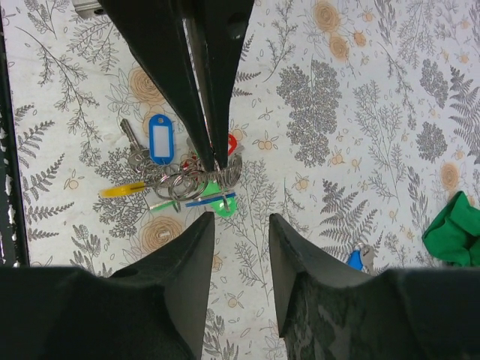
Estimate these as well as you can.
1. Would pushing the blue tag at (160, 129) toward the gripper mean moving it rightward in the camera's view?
yes
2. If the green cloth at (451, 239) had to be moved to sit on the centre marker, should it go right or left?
left
